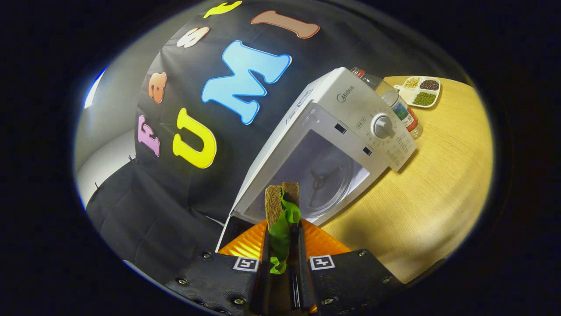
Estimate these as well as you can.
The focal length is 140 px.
1. What's the range from the camera to the spot at <175, 227>, in cm? Answer in JSON.
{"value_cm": 66.2}
2. Does the spot at <184, 140> appear closer to the camera than the spot at <212, 219> in this picture? Answer in JSON.
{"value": true}
3. How far from the camera would you say the spot at <195, 185> is, in cm? Answer in JSON.
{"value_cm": 76.7}
4. How far do you reckon the spot at <350, 205> is from the spot at <212, 219>, in cm? Answer in JSON.
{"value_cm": 98.2}
5. From this vantage point, how far off is the spot at <350, 205>, in cm? Answer in JSON.
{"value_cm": 30.6}
6. distance camera the spot at <272, 234>
In cm, please. Answer in JSON.
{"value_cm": 10.7}
7. How far into the scene is the spot at <368, 111>, counting from the camera, in cm? Answer in JSON.
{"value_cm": 17.0}
8. Report the point-to-point distance between the spot at <175, 227> and the spot at <184, 140>. In cm, please. Answer in JSON.
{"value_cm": 67.0}
